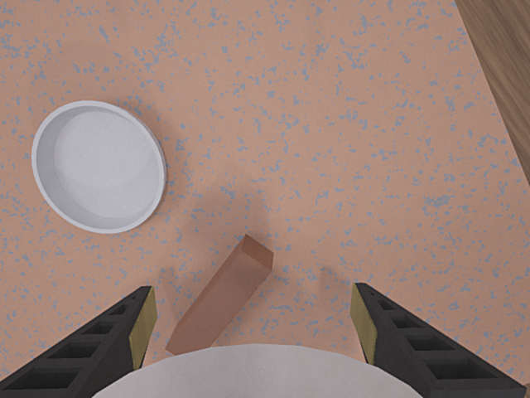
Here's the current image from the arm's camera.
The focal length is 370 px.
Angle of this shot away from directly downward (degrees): 17
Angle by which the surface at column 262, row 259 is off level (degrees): 89
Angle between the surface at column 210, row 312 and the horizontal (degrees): 0
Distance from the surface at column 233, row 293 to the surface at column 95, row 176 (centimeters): 8.7
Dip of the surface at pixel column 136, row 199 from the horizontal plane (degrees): 0
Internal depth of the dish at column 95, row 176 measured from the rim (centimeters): 1.0
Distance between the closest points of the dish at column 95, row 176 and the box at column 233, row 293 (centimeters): 4.3
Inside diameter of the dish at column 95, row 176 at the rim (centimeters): 5.7
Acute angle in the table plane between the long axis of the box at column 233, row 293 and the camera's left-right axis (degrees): 55
